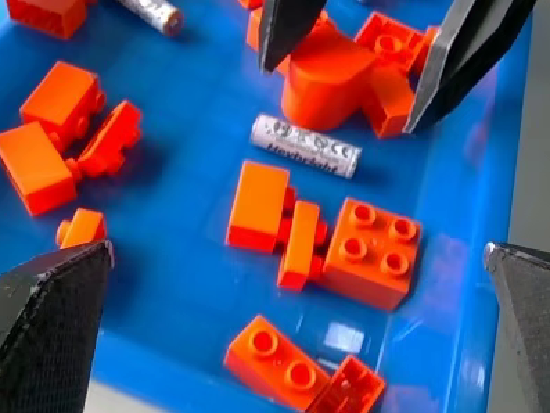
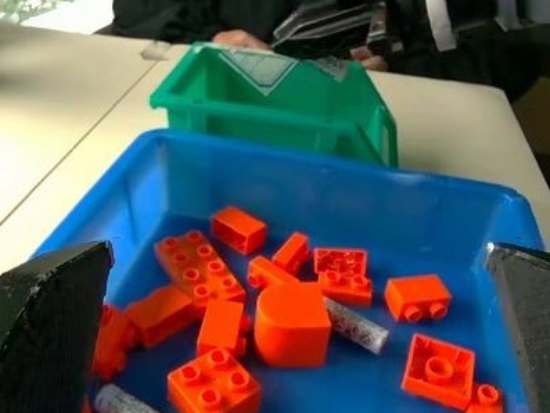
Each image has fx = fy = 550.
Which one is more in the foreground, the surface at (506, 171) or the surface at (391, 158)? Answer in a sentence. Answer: Of the surface at (506, 171) and the surface at (391, 158), the shallower in depth is the surface at (391, 158).
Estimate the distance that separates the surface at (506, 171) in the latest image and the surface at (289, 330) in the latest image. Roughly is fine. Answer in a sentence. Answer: The distance from the surface at (506, 171) in the latest image to the surface at (289, 330) in the latest image is 31 cm.
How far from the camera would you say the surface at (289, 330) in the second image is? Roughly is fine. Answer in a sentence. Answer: The surface at (289, 330) in the second image lies at roughly 25 cm from the camera.
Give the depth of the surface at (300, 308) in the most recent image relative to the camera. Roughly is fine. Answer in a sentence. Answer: Measured from the camera, the surface at (300, 308) in the most recent image is 26 cm away.
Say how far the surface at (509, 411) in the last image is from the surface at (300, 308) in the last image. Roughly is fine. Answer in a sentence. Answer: The straight-line distance between the surface at (509, 411) in the last image and the surface at (300, 308) in the last image is 11 cm.
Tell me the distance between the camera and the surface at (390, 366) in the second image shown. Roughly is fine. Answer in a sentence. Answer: In camera coordinates, the surface at (390, 366) in the second image shown has a depth of 27 cm.
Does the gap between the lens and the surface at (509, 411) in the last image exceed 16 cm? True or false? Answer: true
